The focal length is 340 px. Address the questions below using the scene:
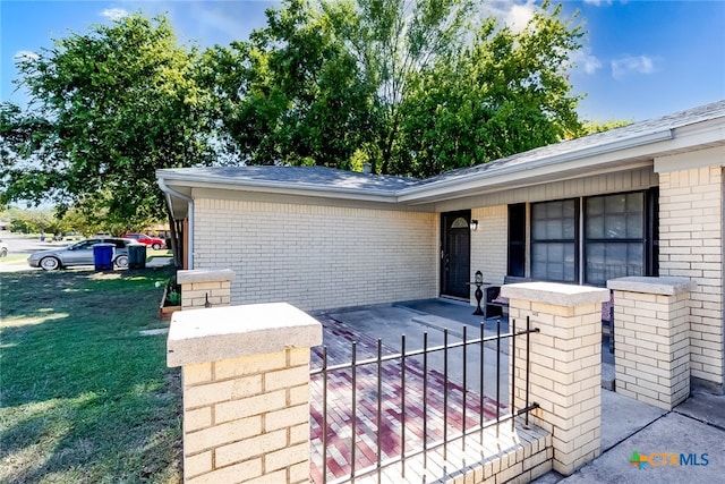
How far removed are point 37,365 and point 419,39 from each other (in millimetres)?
18077

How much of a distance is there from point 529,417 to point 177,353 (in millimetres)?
2457

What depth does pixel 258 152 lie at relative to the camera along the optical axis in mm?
16828

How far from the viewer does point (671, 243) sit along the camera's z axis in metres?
3.84

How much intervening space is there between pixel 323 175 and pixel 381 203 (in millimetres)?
1929

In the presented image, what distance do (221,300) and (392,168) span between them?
15.4 metres

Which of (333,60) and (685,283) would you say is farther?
(333,60)

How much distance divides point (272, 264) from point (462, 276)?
454 cm

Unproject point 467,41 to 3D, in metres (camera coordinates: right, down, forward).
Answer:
(5.20, -9.95, 16.98)

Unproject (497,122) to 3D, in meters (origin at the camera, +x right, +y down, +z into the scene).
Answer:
(5.42, -4.77, 13.71)

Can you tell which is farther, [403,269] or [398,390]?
[403,269]

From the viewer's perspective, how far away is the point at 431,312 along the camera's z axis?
742cm

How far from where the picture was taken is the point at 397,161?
18203mm

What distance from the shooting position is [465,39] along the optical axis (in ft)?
55.5

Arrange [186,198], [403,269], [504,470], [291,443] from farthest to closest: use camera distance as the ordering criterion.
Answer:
[403,269] > [186,198] > [504,470] > [291,443]

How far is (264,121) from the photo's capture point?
16.0 metres

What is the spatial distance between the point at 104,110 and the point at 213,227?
11.3 m

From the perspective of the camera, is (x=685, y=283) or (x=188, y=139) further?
(x=188, y=139)

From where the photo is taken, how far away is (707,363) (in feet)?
11.5

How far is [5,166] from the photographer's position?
42.6ft

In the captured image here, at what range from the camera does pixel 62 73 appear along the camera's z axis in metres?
12.4

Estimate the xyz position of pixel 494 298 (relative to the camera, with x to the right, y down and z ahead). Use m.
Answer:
(2.57, 1.10, 6.66)

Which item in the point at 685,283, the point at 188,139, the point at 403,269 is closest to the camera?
the point at 685,283
